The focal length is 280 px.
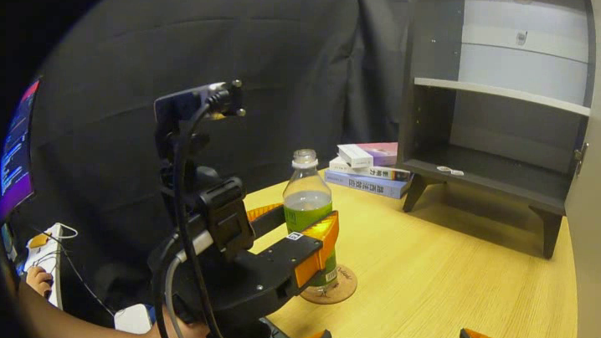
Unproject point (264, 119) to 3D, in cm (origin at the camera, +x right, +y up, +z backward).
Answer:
(-15.7, 23.3, -110.0)

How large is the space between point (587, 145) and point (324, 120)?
1057 mm

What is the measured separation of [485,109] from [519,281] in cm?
49.1

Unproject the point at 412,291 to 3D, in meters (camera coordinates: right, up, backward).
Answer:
(0.147, -0.193, -0.311)

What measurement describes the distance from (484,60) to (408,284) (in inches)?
26.22

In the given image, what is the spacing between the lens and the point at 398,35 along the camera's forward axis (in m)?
1.05

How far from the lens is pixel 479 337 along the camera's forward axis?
0.09m

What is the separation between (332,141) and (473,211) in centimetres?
81.3

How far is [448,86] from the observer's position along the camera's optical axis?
1.345 ft

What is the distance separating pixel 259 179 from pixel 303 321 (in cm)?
85.7

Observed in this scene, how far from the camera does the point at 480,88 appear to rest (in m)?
0.36

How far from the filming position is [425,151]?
572 millimetres

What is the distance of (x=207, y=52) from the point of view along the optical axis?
111.5 cm

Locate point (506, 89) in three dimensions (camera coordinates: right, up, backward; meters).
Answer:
(0.313, 0.169, -0.328)

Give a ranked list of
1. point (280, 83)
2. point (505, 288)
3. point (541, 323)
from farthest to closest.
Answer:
1. point (280, 83)
2. point (505, 288)
3. point (541, 323)

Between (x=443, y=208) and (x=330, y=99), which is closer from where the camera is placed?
(x=443, y=208)

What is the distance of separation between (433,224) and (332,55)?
1.01 m

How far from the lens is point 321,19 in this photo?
43.07 inches

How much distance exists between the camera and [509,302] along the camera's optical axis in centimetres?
23.9

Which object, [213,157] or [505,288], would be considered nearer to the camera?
[505,288]

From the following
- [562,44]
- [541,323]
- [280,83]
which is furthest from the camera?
[280,83]

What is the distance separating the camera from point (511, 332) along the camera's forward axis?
18.9cm

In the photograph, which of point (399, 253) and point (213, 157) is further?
point (213, 157)
